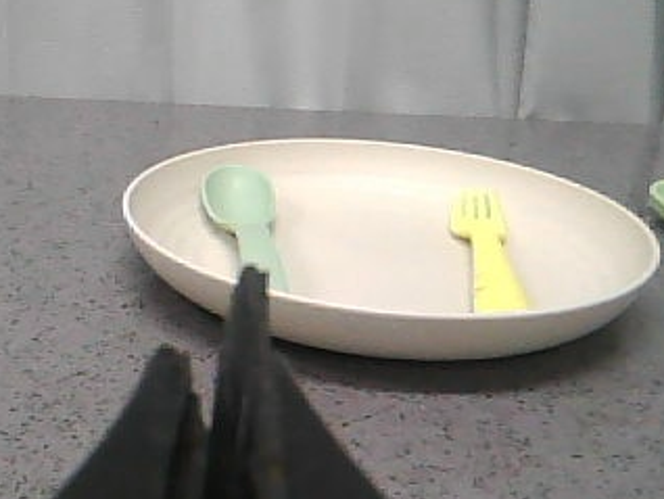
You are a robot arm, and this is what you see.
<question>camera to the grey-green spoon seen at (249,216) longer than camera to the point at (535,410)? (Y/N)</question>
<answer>Y</answer>
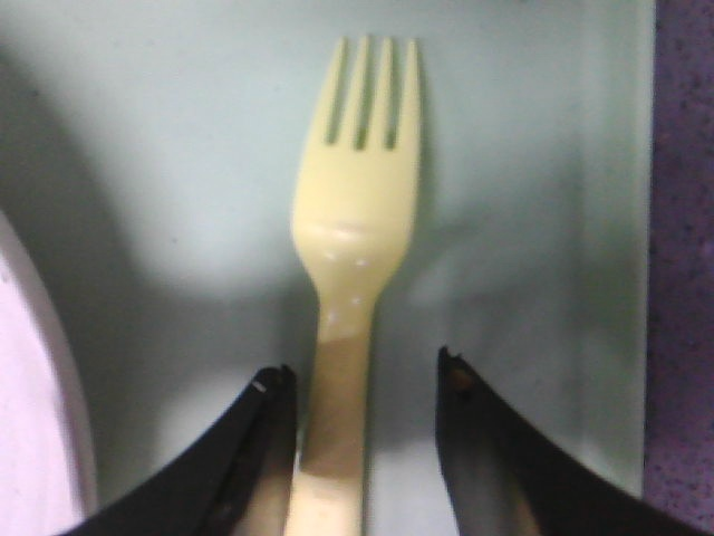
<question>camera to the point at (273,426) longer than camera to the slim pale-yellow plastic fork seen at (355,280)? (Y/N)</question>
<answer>N</answer>
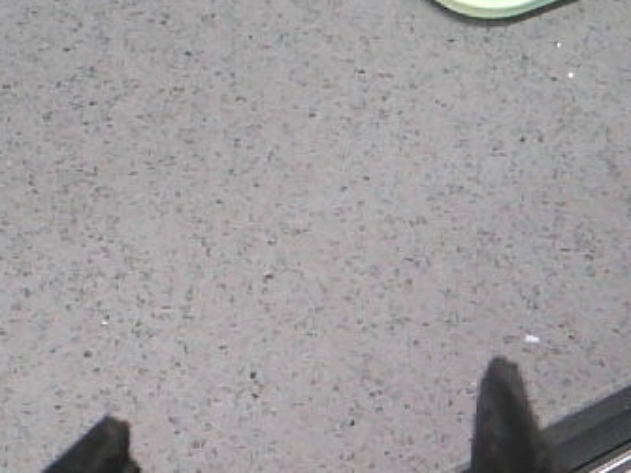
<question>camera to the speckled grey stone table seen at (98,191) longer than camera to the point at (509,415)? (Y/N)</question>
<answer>Y</answer>
